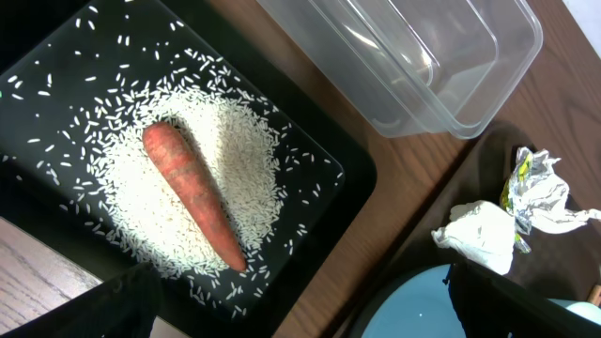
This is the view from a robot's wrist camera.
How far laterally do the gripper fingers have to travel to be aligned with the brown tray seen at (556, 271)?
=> Maybe 31.7 centimeters to the right.
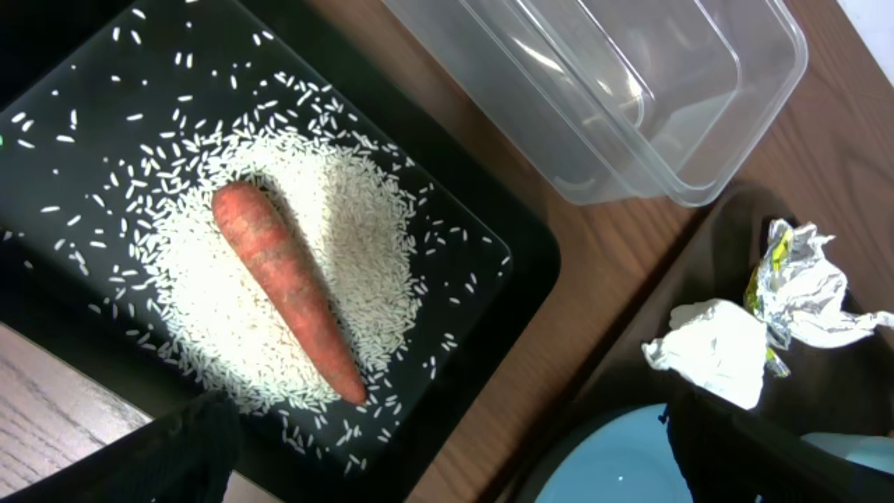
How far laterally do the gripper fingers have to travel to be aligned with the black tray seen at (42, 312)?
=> Maybe 18.0 centimeters to the left.
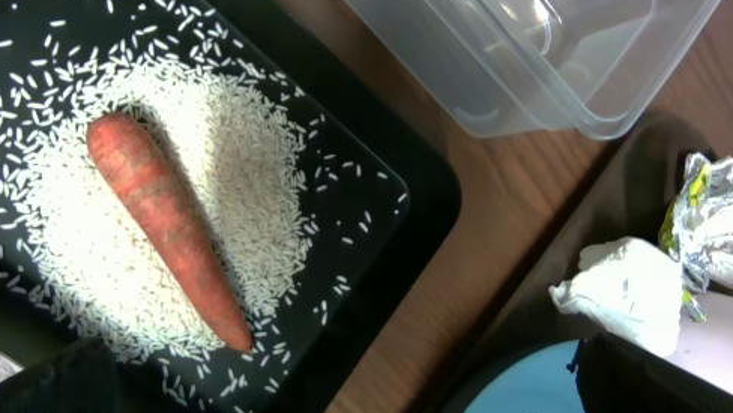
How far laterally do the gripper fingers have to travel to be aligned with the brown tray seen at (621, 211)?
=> Maybe 19.4 centimeters to the right.
